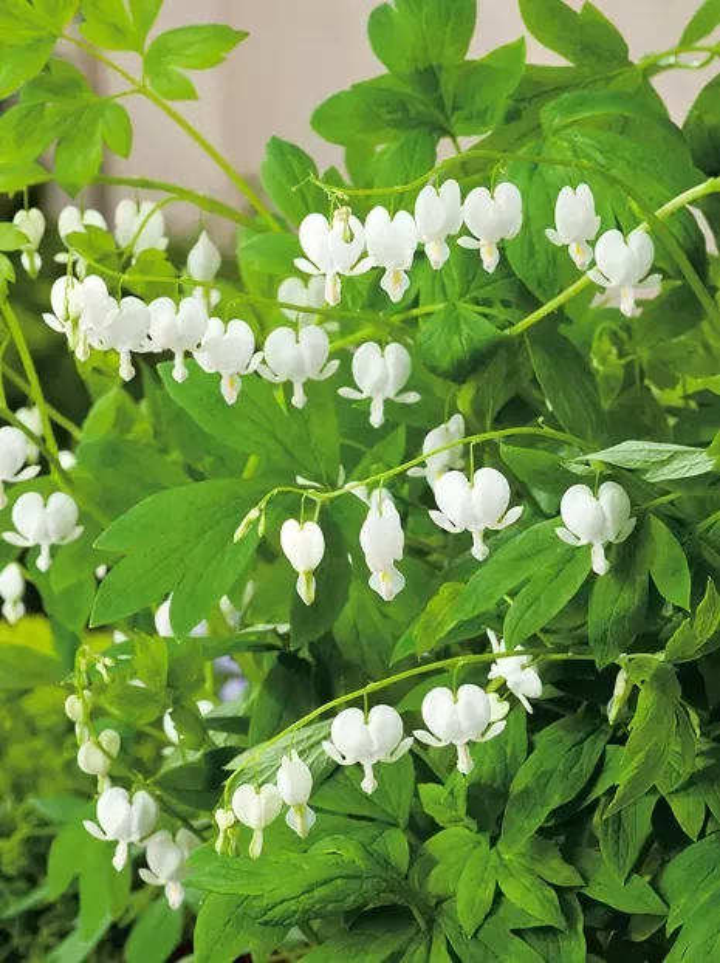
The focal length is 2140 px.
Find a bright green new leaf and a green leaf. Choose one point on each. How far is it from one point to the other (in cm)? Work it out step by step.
Bright green new leaf: at (188, 56), depth ≈ 69.7 cm
Green leaf: at (264, 423), depth ≈ 67.0 cm
Gap in the image plane ≈ 12.3 cm
Depth gap = 69.7 − 67.0 = 2.7 cm
Total distance = √(gap in the image plane² + depth gap²) = √(12.3² + 2.7²) = 12.6 cm
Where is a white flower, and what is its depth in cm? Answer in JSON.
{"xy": [383, 545], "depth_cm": 59.5}
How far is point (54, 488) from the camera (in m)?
0.721
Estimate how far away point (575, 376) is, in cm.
64.7
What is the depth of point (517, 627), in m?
0.588
